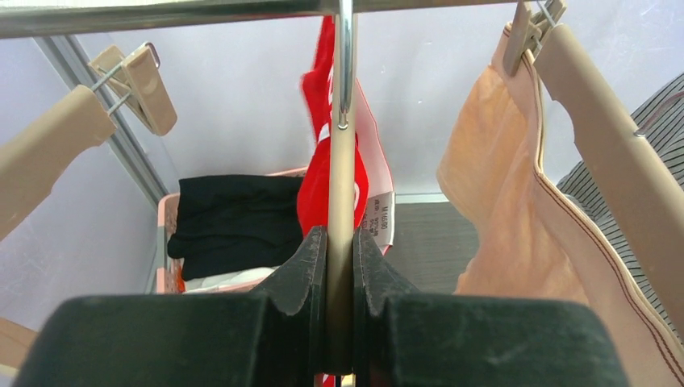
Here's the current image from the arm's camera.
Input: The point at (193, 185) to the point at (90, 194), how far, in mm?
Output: Approx. 149 millimeters.
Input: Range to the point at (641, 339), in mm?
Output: Approx. 155 millimeters.
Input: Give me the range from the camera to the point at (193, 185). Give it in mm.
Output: Approx. 606 millimeters.
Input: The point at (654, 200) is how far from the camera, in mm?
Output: Approx. 142 millimeters.
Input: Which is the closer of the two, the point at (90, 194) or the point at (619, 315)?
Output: The point at (619, 315).
